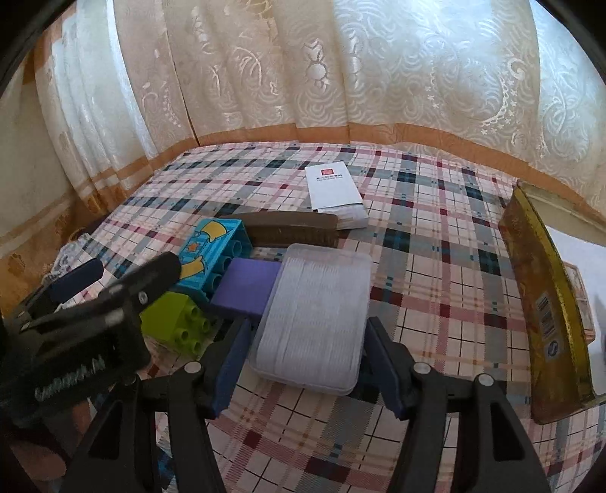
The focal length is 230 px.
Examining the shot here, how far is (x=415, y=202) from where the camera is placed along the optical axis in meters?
0.20

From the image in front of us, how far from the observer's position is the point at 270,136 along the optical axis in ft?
1.15

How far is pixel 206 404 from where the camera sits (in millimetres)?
58

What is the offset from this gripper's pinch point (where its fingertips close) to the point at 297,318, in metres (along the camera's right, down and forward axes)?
(-0.005, -0.007, -0.013)

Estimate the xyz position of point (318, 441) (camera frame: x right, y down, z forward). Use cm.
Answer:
(0.7, 9.1, 9.2)

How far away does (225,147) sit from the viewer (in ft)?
1.24

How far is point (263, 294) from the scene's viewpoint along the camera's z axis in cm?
13.3

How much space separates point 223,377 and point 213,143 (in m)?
0.46

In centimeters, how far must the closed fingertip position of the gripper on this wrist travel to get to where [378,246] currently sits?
8.4

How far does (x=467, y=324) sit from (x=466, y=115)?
0.911ft

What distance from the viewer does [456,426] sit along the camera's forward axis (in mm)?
81

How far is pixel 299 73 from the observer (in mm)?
246

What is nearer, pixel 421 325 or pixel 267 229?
pixel 421 325

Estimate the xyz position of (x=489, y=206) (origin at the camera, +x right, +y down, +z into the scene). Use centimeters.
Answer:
(20.5, -6.2, 19.4)

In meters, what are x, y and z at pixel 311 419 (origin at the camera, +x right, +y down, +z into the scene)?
(0.003, 0.082, 0.101)

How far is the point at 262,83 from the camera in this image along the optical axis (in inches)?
11.02

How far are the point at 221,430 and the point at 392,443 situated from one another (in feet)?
0.30

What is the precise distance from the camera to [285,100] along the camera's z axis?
11.64 inches

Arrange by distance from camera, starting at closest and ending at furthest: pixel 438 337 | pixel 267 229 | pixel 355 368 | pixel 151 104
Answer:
1. pixel 355 368
2. pixel 438 337
3. pixel 267 229
4. pixel 151 104

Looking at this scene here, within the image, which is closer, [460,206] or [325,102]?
[460,206]

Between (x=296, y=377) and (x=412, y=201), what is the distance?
19.0cm

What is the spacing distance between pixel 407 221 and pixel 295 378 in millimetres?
158

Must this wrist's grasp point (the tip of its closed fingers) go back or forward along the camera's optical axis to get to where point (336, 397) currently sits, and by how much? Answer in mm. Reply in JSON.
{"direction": "back", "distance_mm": 22}

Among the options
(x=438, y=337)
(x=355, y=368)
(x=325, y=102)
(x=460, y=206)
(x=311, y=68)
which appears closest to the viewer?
(x=355, y=368)

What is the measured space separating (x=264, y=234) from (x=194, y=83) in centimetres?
36.2

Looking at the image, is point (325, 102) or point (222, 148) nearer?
point (325, 102)

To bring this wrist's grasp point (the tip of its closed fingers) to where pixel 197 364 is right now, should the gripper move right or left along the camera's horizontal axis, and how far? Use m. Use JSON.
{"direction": "left", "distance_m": 0.041}
